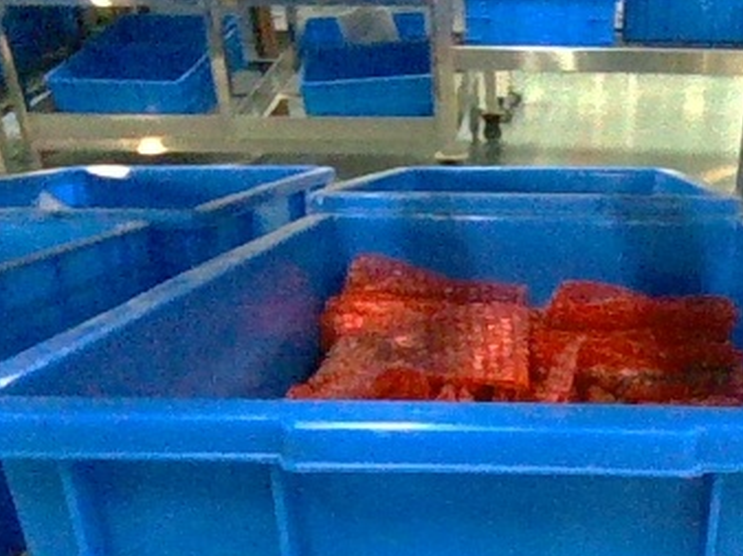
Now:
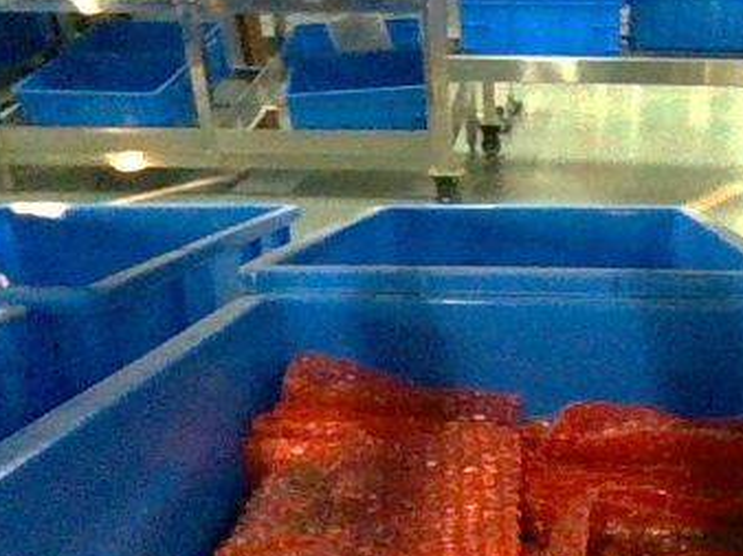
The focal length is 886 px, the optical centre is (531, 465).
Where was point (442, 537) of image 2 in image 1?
[473, 365]
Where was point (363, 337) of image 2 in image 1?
[406, 245]
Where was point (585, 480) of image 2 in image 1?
[575, 336]
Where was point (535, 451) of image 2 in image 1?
[538, 323]
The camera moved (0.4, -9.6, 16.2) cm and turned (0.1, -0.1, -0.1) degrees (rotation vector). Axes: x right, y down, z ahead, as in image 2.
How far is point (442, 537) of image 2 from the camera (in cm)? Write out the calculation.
Same point in image 1: (473, 365)
Lens distortion: small
Corrected for the turn = (473, 365) rotated by (-0.1, 0.1, 0.1) degrees = (475, 366)
Parallax in y = 366 - 537 = -171 px
Pixels from centre = 366 - 465 = -99 px
Depth = (focal length × move down - pixels from centre × move ahead) / parallax = (886 × (-9.6) - (-99) × 16.2) / (-171) = (-8505.6 - (-1603.8)) / (-171) = -6901.8 / (-171) = 40.4 cm
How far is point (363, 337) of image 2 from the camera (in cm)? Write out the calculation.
Same point in image 1: (406, 245)
Lens distortion: small
Corrected for the turn = (406, 245) rotated by (-0.1, 0.1, 0.1) degrees = (408, 246)
Parallax in y = 246 - 337 = -91 px
Pixels from centre = 246 - 465 = -219 px
Depth = (focal length × move down - pixels from centre × move ahead) / parallax = (886 × (-9.6) - (-219) × 16.2) / (-91) = (-8505.6 - (-3547.8)) / (-91) = -4957.8 / (-91) = 54.5 cm
